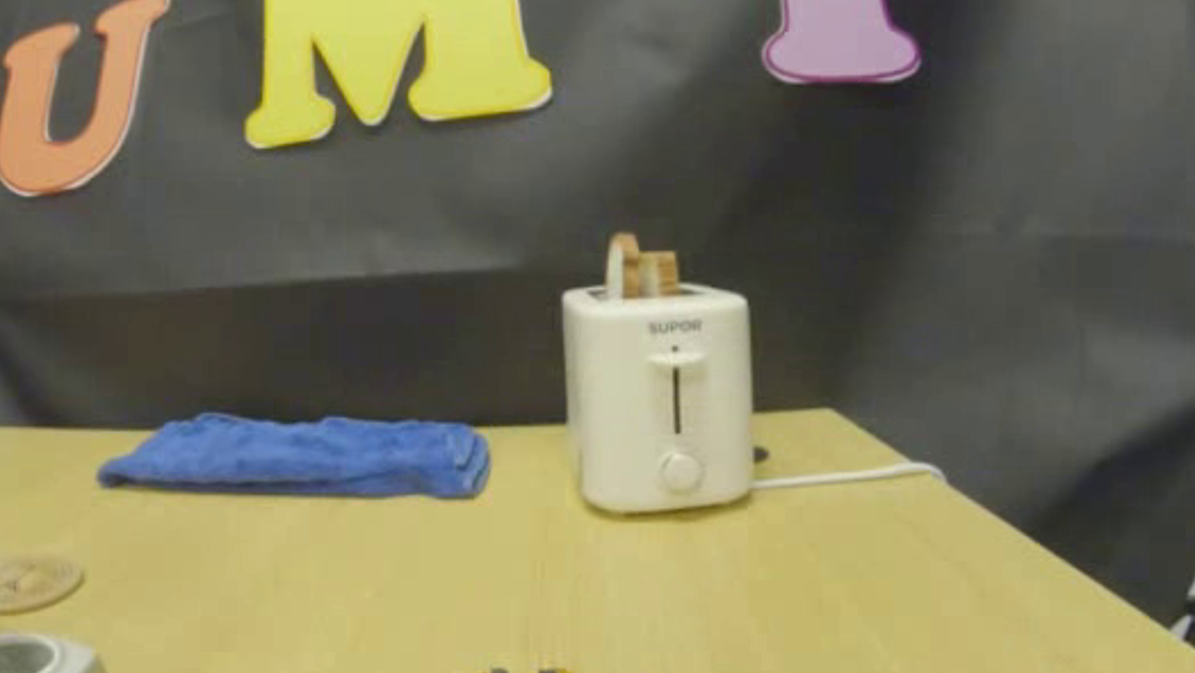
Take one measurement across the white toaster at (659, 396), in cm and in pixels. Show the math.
Physical size ≈ 12.8 cm
Opposite edges: (569, 402), (752, 391)
Apparent size = √((752 − 569)² + (402 − 391)²) = 183 px
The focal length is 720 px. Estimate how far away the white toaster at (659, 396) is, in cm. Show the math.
Depth = focal length × physical size / apparent size = 720 × 12.8 / 183 = 50.4 cm
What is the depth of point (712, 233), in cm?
67.5
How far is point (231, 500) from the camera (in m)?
0.57
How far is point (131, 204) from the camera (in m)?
0.77
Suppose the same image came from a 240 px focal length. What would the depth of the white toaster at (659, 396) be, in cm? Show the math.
Depth = focal length × physical size / apparent size = 240 × 12.8 / 183 = 16.8 cm
